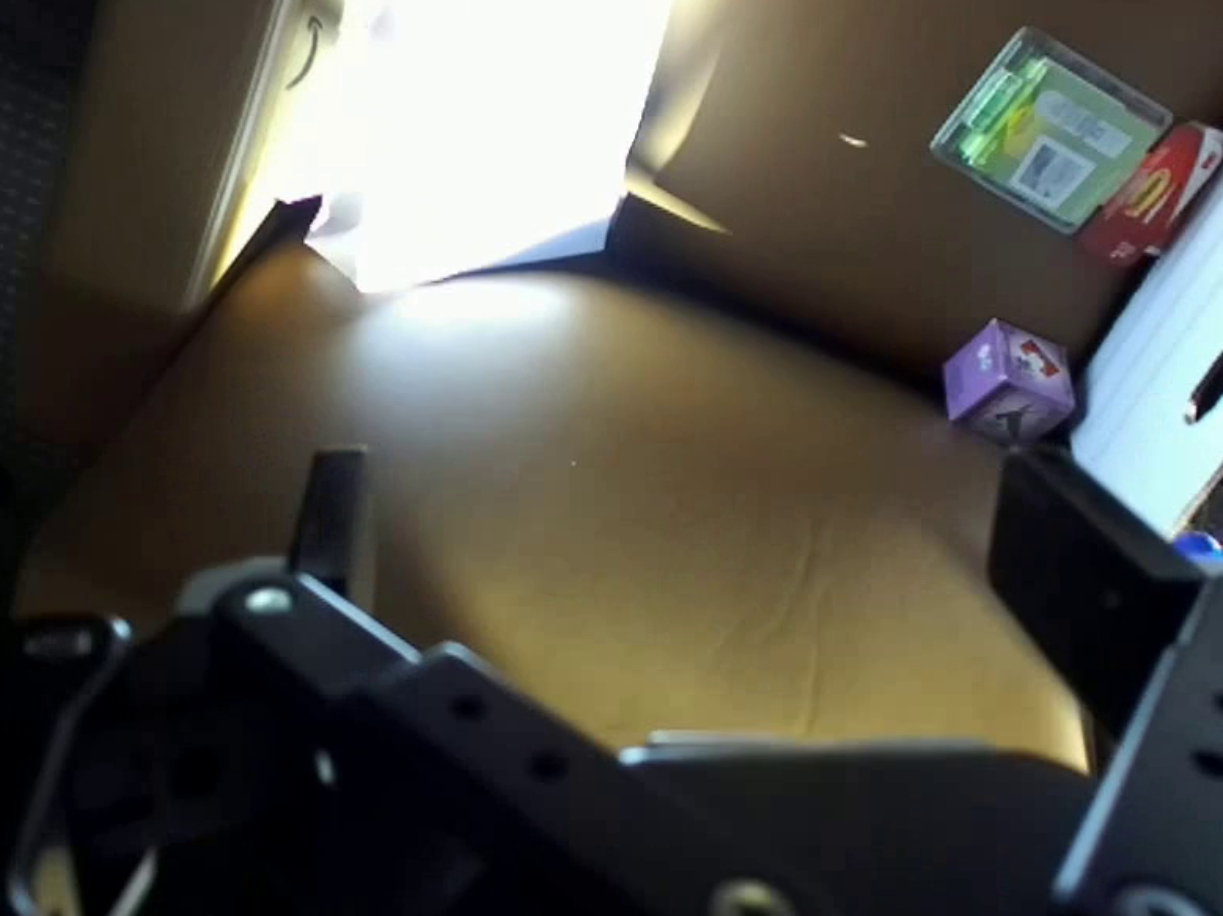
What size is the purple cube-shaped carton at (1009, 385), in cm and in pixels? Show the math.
Actual span ≈ 8.2 cm
Opposite edges: (988, 439), (1030, 334)
Apparent span = √((1030 - 988)² + (439 - 334)²) = 113 px
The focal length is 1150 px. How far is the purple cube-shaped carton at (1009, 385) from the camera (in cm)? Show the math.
Depth = focal length · actual span / apparent span = 1150 · 8.2 / 113 = 83.5 cm
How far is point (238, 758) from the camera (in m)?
0.116
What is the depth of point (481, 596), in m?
0.593
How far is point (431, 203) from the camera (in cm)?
71.5
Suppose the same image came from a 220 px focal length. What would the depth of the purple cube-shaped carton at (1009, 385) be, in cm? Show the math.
Depth = focal length · actual span / apparent span = 220 · 8.2 / 113 = 16.0 cm
